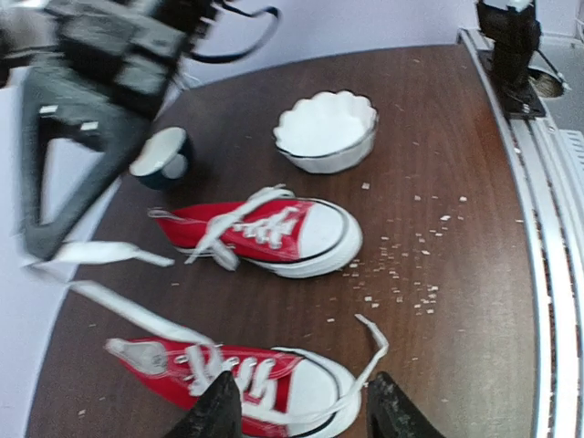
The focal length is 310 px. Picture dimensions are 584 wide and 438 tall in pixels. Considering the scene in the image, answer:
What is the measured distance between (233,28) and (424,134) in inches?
21.16

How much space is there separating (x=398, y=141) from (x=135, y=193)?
47.7cm

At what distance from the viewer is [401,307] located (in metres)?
0.27

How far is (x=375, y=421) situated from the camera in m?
0.08

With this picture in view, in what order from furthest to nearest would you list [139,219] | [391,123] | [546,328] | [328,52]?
[328,52]
[139,219]
[391,123]
[546,328]

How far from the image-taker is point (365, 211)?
0.35 m

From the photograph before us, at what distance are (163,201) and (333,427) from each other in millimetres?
433

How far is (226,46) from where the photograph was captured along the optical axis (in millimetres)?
666

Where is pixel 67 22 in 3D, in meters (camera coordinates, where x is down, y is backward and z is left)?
(-0.076, -0.073, 0.086)

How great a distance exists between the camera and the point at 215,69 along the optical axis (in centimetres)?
73.2

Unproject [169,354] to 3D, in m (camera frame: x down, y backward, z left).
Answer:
(0.117, -0.251, 0.121)

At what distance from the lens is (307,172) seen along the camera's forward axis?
403mm

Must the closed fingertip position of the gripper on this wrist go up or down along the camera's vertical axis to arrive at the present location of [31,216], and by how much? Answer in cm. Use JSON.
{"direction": "up", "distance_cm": 5.8}

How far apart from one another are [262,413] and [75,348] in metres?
0.37

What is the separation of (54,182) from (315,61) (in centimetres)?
58.9

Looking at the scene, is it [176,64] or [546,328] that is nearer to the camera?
[176,64]

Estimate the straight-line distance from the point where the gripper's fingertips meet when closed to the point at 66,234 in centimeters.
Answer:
11.6

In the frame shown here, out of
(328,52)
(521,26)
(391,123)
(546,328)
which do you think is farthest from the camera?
(328,52)

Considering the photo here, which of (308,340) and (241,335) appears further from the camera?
(241,335)

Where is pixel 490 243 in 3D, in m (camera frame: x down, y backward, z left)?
(0.015, -0.274, -0.195)

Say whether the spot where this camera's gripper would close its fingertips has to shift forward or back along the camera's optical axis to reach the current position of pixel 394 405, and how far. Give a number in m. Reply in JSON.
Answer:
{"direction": "back", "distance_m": 0.024}

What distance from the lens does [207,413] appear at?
0.217 ft

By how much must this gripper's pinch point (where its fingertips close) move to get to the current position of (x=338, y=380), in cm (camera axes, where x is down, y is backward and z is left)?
(6.6, -12.5, -2.8)

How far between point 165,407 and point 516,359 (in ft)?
1.20

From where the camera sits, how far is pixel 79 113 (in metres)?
0.10

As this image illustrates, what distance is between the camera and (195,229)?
0.34 m

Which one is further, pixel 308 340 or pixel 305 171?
pixel 305 171
